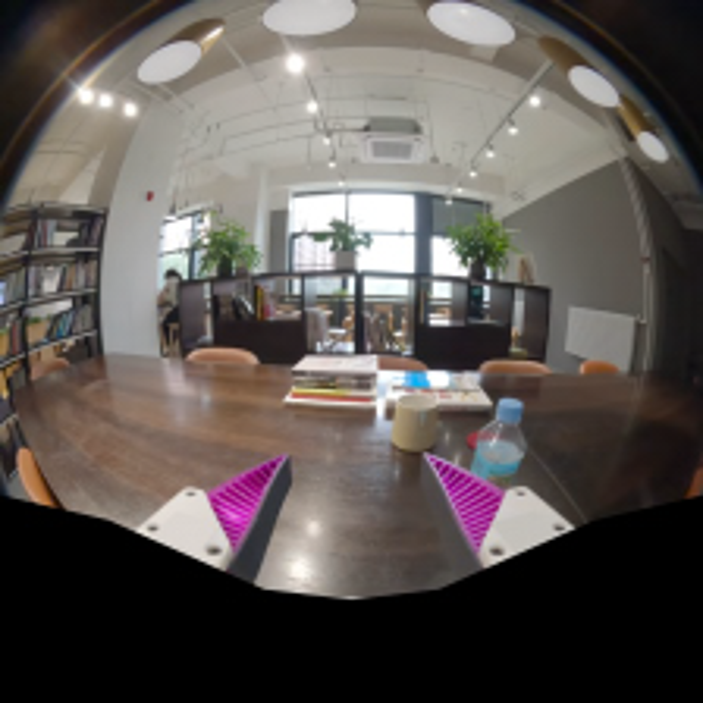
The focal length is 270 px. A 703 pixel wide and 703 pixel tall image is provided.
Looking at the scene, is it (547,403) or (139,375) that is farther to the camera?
(139,375)

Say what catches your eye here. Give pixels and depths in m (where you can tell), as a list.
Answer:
- tan paper cup (415, 418): 0.472 m
- dark wooden table (189, 425): 0.539 m
- clear plastic water bottle (500, 440)

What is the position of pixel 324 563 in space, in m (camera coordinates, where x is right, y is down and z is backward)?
(-0.031, 0.239, -0.237)

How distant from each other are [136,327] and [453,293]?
3201 millimetres

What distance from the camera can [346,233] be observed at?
6.327 feet

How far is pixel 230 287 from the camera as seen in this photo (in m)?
2.080

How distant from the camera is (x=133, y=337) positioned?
7.478 ft

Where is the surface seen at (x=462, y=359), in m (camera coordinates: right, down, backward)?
(0.778, 0.061, -1.827)

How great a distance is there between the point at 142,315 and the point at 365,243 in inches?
100.50

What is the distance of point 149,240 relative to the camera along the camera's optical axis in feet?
7.593

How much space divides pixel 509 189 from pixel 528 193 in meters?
0.864

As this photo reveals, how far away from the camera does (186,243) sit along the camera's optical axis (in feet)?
18.574

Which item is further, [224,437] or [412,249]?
[412,249]

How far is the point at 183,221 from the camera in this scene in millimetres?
5537

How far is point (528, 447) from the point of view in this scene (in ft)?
1.493

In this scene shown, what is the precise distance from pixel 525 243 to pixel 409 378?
5400 millimetres

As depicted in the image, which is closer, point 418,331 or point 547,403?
point 547,403

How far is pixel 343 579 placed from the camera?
215mm
